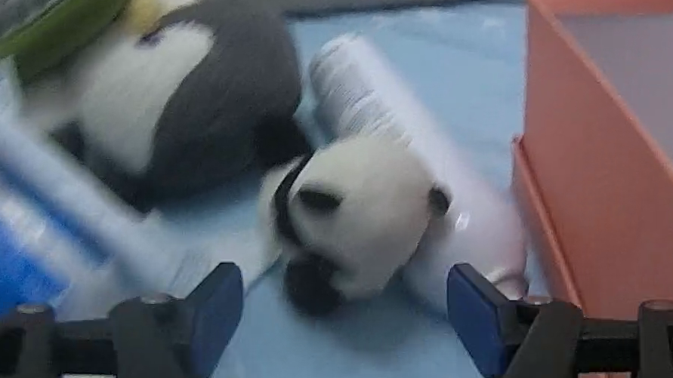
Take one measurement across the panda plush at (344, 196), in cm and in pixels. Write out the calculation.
Real size ≈ 6.2 cm
Opposite edges: (321, 148), (387, 285)
Apparent size = √((387 - 321)² + (285 - 148)²) = 152 px
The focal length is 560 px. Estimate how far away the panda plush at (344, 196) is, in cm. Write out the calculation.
Distance = focal length · real size / apparent size = 560 · 6.2 / 152 = 22.8 cm
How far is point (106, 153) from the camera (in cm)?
30.5
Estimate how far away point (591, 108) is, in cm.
19.3
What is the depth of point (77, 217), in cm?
23.5
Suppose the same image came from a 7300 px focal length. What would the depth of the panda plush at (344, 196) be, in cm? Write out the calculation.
Distance = focal length · real size / apparent size = 7300 · 6.2 / 152 = 297.8 cm
